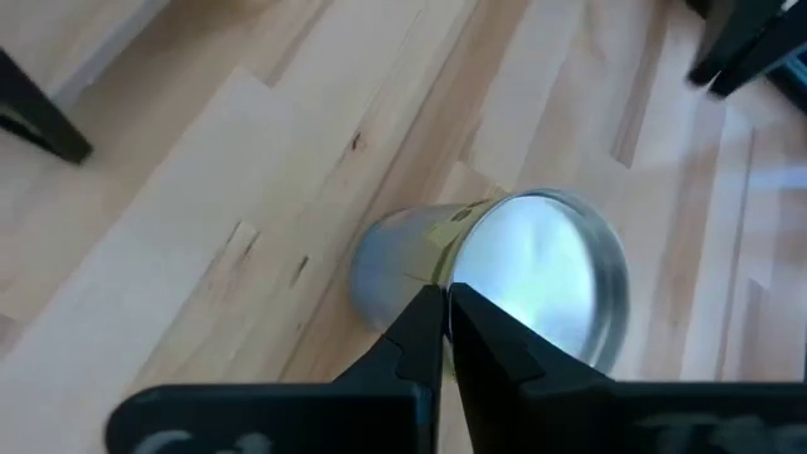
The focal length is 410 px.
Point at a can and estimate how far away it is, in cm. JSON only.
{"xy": [527, 245], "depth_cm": 14.2}
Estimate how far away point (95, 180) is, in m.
0.18
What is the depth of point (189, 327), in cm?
18.4
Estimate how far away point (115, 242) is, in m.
0.18
